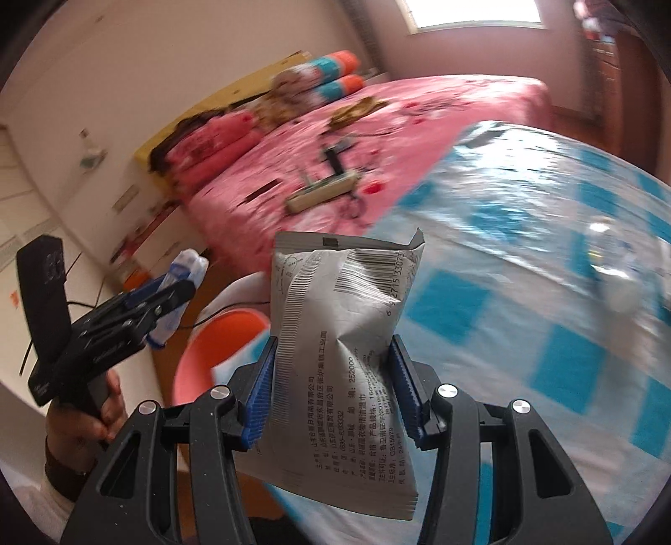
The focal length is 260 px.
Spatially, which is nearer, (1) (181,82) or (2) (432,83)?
(2) (432,83)

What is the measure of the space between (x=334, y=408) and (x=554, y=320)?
0.173m

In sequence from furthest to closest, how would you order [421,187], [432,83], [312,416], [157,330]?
[432,83], [421,187], [157,330], [312,416]

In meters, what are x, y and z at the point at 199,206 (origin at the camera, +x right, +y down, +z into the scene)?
(-0.752, -0.390, 1.229)

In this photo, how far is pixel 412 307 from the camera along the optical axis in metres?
0.201

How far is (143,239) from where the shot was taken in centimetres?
144.5

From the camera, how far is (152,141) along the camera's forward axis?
1.421 m

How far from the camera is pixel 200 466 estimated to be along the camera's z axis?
0.137 ft

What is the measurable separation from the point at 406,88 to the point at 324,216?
1301mm

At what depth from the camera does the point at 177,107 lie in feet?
4.834

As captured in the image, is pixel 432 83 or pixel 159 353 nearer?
pixel 432 83

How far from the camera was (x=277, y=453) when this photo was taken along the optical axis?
0.093 metres

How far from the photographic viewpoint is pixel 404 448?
82mm

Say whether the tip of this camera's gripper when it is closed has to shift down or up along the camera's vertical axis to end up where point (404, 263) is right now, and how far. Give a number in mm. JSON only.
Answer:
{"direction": "up", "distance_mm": 44}

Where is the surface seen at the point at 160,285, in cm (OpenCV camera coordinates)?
(-17.0, 0.8, 20.7)

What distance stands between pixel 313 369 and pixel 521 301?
0.548 feet

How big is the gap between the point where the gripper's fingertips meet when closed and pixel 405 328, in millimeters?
82

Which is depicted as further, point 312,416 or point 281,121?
point 281,121

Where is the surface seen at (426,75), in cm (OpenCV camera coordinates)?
(95.1, -215.9, 200.8)

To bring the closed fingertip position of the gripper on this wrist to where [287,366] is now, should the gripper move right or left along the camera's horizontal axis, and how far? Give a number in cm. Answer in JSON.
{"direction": "left", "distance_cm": 2.3}

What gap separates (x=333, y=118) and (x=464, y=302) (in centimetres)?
109.9

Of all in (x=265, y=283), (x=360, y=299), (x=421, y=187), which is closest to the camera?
(x=360, y=299)

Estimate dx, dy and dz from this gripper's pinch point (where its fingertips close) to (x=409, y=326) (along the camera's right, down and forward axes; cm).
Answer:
(5.4, 0.1, 6.3)

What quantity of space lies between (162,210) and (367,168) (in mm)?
1826

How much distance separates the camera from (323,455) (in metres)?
0.086

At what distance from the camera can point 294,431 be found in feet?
0.306

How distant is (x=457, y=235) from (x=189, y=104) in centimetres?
234.7
